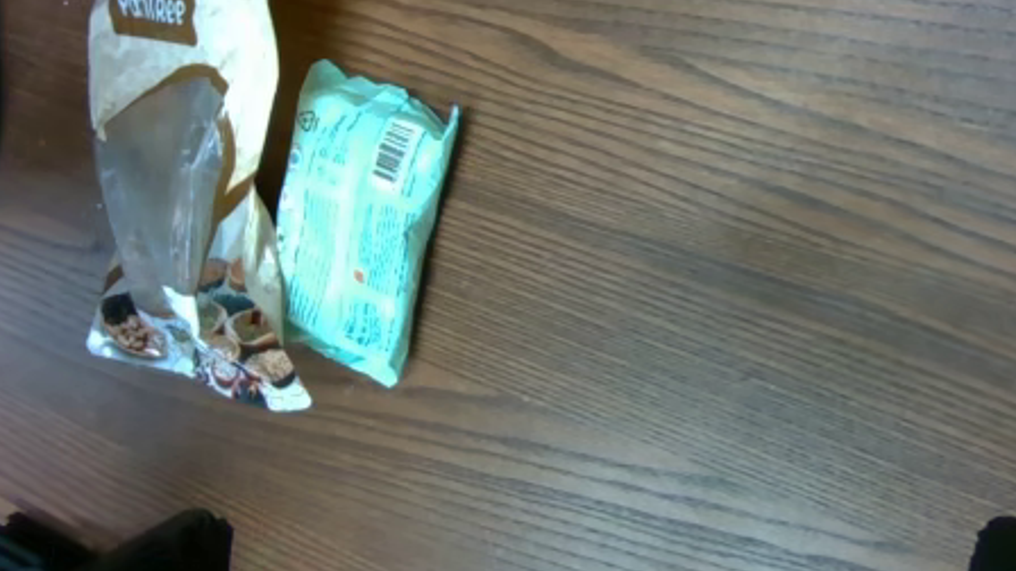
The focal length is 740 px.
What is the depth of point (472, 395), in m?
0.35
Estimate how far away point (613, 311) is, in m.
0.32
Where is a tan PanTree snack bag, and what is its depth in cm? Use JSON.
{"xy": [184, 50], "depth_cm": 29.8}
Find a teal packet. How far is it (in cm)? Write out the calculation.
Position in the image: (370, 139)
Opposite edges: (324, 353), (384, 85)
Span in pixels = √((384 − 324)² + (353 − 85)²) = 275 px
Real span ≈ 12.4 cm
Distance from the camera = focal length × real span ÷ span in pixels = 740 × 12.4 ÷ 275 = 33.4 cm
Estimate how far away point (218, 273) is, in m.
0.31
